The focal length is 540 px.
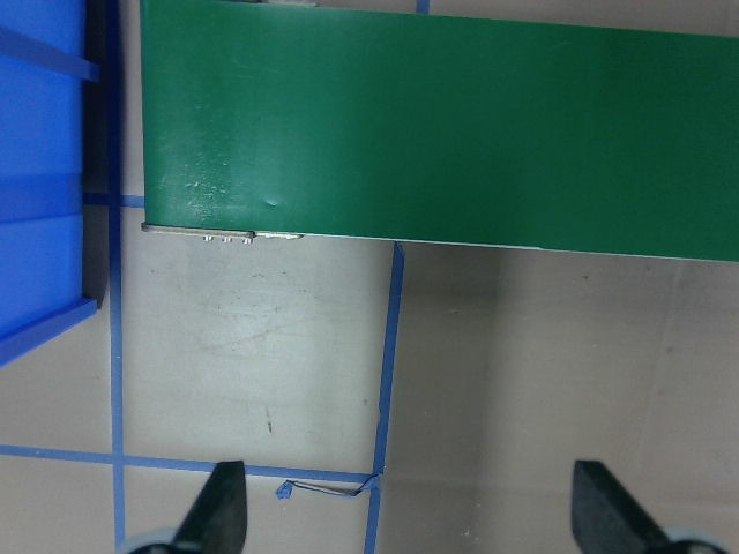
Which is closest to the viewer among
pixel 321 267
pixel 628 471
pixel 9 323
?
pixel 9 323

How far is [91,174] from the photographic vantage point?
438 mm

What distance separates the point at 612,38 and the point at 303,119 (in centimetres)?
21.1

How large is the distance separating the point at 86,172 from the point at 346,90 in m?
0.235

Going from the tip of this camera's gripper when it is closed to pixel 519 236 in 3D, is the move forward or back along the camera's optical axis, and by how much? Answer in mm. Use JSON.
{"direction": "forward", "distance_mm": 216}

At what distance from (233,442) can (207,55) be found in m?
0.327

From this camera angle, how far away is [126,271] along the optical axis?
17.93 inches

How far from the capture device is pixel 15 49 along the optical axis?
0.319 metres

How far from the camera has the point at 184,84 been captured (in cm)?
35.8

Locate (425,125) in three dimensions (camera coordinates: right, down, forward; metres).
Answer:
(0.036, -0.104, 0.363)

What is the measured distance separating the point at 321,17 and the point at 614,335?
0.349 meters

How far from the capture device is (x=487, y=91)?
0.359 metres

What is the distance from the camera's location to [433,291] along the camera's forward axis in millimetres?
459

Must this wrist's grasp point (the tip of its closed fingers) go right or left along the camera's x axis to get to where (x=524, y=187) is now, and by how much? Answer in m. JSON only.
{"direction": "right", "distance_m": 0.093}

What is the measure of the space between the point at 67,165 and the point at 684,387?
0.547 metres

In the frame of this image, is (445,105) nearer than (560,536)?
Yes

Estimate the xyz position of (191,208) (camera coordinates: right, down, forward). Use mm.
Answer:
(-126, -49, 374)

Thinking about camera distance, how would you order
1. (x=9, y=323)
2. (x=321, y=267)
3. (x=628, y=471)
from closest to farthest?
(x=9, y=323), (x=321, y=267), (x=628, y=471)

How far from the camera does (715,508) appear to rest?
503 millimetres

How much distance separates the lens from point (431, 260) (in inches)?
17.84

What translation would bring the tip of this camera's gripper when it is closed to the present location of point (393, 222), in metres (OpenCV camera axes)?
(0.002, -0.097, 0.214)

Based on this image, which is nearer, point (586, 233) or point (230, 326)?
point (586, 233)

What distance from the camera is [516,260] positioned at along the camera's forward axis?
453mm

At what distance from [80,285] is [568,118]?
403 millimetres

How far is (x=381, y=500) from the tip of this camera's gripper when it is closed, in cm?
37.2

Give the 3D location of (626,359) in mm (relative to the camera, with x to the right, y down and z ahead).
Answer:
(224, 71, 472)

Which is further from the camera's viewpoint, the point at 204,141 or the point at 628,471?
the point at 628,471
